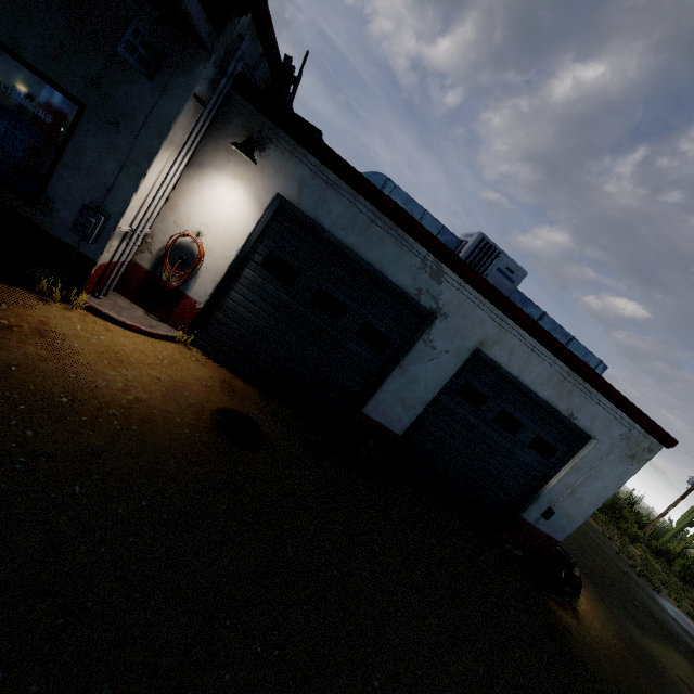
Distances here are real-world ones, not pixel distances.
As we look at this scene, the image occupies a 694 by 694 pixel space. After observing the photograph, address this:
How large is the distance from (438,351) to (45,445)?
584 centimetres

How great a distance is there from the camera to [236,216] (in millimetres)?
5863

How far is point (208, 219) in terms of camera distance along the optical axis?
585 centimetres

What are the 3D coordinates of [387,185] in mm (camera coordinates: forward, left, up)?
(7004, -821, 3250)

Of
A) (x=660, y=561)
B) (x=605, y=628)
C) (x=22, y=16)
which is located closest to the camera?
(x=22, y=16)

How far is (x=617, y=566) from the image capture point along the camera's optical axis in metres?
16.1

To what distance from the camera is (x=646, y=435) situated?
7551 millimetres

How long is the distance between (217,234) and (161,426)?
331 centimetres

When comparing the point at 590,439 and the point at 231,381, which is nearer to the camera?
the point at 231,381

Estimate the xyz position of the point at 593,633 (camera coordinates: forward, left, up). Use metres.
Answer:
(7.71, -5.48, -6.37)

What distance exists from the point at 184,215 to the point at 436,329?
4.86 meters

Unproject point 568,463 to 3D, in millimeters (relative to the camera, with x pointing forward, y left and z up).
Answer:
(7746, -4950, -2602)

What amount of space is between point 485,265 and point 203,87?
18.9 feet

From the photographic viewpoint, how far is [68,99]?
14.9ft

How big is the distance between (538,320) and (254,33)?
754cm

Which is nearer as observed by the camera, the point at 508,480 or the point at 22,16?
the point at 22,16

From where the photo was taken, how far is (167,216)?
580 cm

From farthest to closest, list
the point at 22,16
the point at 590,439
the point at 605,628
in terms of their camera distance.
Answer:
the point at 605,628 > the point at 590,439 > the point at 22,16

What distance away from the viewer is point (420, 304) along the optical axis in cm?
657

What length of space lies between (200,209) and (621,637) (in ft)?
46.1

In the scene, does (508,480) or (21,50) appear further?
(508,480)

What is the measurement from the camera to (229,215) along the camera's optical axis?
5.85 metres

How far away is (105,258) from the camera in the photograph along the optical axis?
5.24 m
